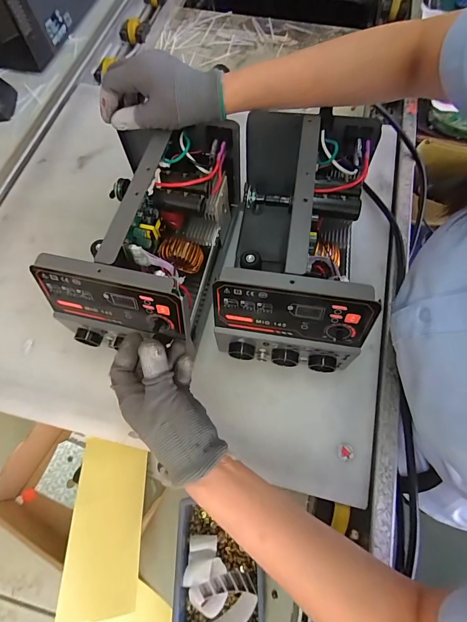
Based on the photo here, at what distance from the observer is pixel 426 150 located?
621mm

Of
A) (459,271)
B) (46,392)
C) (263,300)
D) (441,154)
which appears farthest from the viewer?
(441,154)

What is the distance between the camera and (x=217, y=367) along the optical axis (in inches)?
17.88

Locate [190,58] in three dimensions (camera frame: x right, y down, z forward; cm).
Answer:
(-10.1, -59.5, 82.3)

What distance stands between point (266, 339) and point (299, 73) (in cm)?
28.6

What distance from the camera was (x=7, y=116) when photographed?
630mm

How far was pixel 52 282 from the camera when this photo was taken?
1.133ft

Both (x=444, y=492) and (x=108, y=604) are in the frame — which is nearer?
(x=108, y=604)

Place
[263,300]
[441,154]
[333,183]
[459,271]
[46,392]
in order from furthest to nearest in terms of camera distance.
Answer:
[441,154]
[46,392]
[333,183]
[263,300]
[459,271]

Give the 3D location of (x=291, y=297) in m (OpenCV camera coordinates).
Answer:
(0.053, -0.013, 0.318)

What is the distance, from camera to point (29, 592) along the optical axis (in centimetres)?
41.1

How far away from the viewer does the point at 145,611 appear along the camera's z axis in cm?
39.4

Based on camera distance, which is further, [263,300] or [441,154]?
[441,154]

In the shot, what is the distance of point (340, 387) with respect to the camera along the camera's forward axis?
1.408ft

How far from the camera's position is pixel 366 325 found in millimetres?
331

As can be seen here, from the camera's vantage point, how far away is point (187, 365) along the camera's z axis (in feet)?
1.096

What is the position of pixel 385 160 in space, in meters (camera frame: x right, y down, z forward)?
(0.246, -0.244, 0.565)

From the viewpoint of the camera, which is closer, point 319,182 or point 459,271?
point 459,271

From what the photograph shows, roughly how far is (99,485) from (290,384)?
260mm

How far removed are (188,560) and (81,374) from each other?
24.7 cm

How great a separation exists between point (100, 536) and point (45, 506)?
108 millimetres

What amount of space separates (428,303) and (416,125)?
45.1cm

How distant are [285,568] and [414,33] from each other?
1.669 ft
